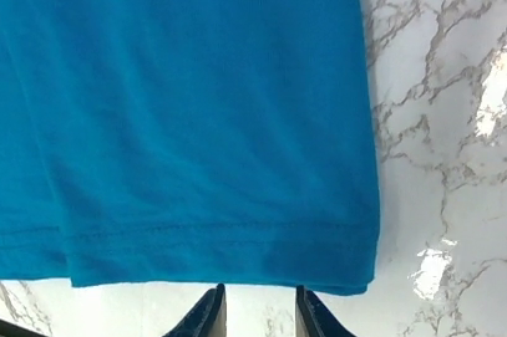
the blue fabric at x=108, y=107 horizontal side vs hand: left
fingertip plane to the blue fabric: 6.5 centimeters
